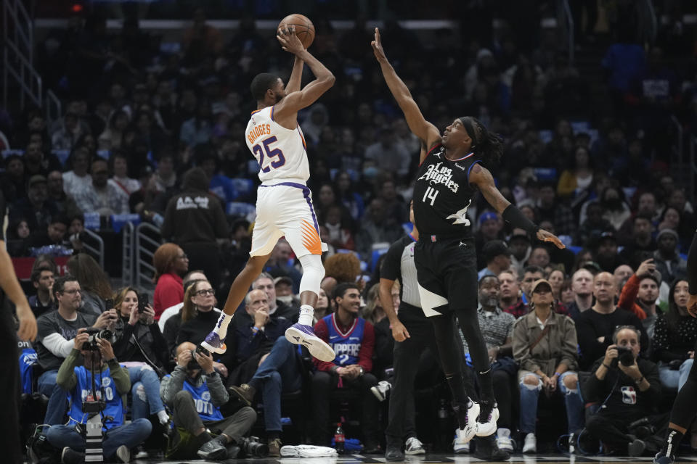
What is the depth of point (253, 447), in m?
18.719
